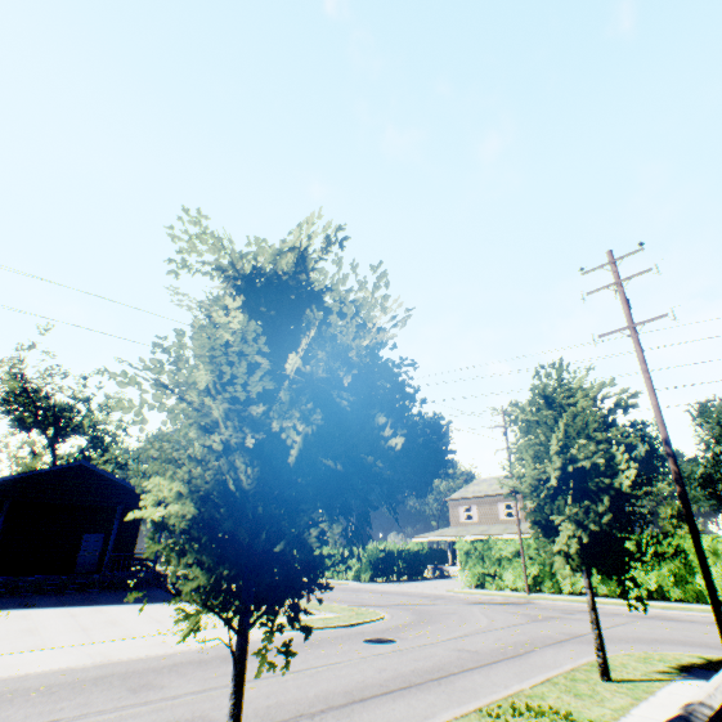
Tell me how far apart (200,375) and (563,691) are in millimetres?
9197

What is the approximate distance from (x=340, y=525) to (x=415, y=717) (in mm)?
6003

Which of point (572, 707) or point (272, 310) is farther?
point (572, 707)

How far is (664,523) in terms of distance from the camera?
5316 cm

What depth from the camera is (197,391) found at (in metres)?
4.84

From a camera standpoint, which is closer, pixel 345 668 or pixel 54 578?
pixel 345 668

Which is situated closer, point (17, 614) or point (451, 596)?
point (17, 614)

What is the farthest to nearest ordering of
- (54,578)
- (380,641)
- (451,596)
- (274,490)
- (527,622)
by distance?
(451,596) → (54,578) → (527,622) → (380,641) → (274,490)

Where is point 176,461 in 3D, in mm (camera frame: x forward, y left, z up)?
(5103, 2226, -1228)

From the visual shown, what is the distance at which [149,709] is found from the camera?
7.90 metres

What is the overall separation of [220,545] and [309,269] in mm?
3648

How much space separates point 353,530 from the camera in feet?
14.8

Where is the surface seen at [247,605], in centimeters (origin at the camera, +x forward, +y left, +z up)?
(440, 119, -258)

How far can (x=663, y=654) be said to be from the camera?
10.6m

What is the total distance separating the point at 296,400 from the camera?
4.26m

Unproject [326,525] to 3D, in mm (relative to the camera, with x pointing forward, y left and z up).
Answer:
(3758, 313, -1503)

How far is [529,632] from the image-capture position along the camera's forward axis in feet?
46.4

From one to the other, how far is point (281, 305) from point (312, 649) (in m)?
11.5

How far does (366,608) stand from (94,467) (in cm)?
1665

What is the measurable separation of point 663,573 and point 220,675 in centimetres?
2251

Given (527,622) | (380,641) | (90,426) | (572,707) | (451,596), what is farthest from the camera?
(90,426)

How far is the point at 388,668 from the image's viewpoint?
1021 centimetres

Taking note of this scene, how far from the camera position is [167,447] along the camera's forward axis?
198 inches
